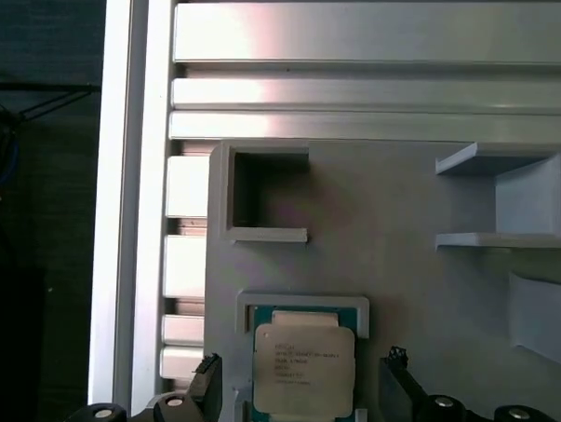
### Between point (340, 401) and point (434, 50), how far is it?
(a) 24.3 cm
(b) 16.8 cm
(b) 16.8 cm

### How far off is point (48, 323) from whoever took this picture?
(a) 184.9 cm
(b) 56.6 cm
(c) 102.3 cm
(c) 102.3 cm

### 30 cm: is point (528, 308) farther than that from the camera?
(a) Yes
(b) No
(b) No

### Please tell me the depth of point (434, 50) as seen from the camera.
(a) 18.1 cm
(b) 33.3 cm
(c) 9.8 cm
(a) 18.1 cm

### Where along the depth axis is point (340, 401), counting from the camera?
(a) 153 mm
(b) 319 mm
(a) 153 mm

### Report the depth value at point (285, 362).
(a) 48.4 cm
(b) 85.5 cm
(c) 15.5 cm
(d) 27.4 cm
(c) 15.5 cm

